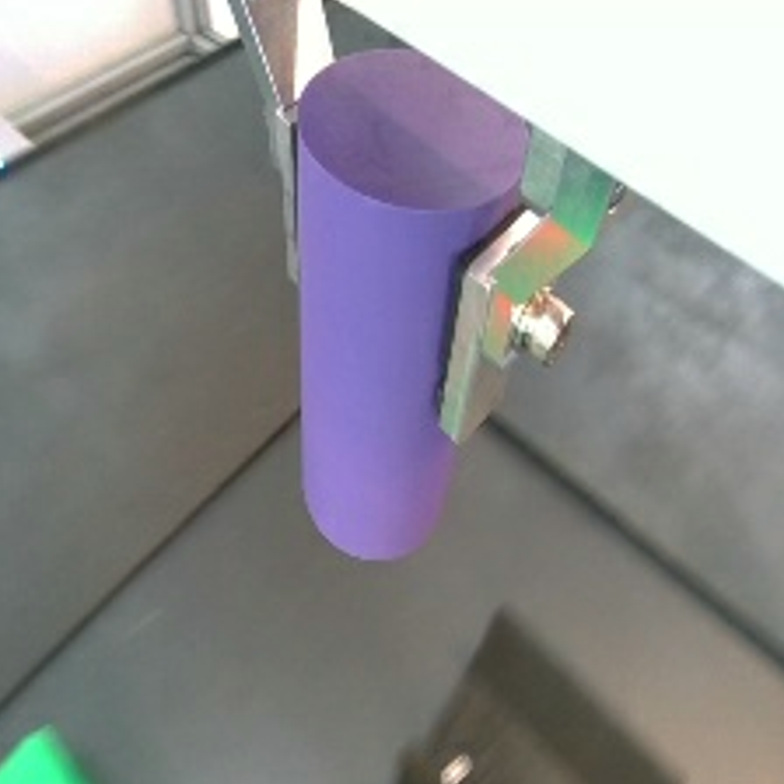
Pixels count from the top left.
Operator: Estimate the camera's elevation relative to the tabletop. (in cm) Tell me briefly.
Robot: The camera is 35.3 cm above the tabletop.
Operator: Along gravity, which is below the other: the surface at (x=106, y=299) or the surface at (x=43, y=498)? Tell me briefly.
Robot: Of the surface at (x=106, y=299) and the surface at (x=43, y=498), the surface at (x=43, y=498) is lower.
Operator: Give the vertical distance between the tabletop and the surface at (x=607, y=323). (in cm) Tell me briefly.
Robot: Relative to the tabletop, the height of the surface at (x=607, y=323) is 7.7 cm.
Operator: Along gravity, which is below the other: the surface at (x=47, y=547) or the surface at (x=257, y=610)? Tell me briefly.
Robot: The one that's lower is the surface at (x=257, y=610).
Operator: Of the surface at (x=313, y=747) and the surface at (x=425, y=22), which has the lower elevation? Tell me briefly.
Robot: Of the surface at (x=313, y=747) and the surface at (x=425, y=22), the surface at (x=313, y=747) is lower.
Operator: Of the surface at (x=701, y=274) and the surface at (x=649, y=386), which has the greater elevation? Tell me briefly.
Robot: The one that's higher is the surface at (x=701, y=274).
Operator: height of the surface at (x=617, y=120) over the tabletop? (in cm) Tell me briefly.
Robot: Relative to the tabletop, the height of the surface at (x=617, y=120) is 31.9 cm.
